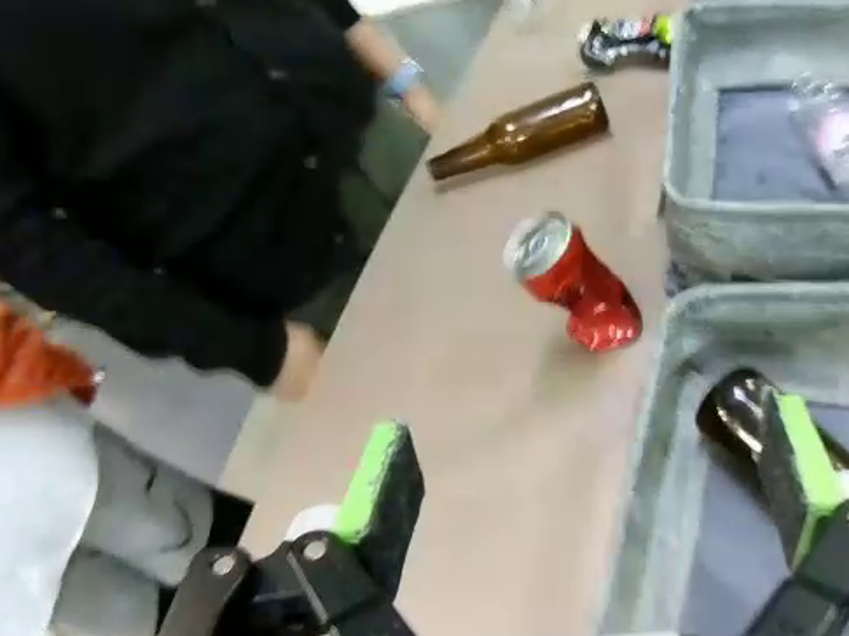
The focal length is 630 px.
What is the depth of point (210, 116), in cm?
56.6
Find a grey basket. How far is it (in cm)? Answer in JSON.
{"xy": [738, 44], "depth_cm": 57.8}
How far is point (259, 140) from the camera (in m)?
0.61
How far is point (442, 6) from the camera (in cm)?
109.0
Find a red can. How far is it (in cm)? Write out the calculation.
Location: (547, 254)
Endpoints: (553, 303), (600, 261)
Size in pixels = √((600 − 553)² + (303 − 261)²) = 63 px
True size ≈ 4.4 cm
Distance from the camera = focal length × true size ÷ size in pixels = 630 × 4.4 ÷ 63 = 44.0 cm
